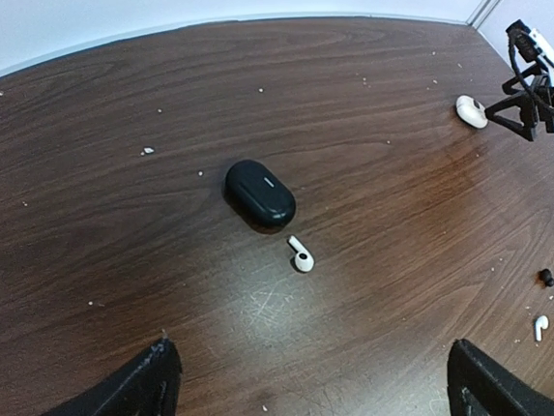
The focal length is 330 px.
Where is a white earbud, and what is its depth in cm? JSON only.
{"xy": [305, 261], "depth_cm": 26.1}
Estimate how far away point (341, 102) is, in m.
0.37
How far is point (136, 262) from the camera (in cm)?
22.6
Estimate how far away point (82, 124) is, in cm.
26.0
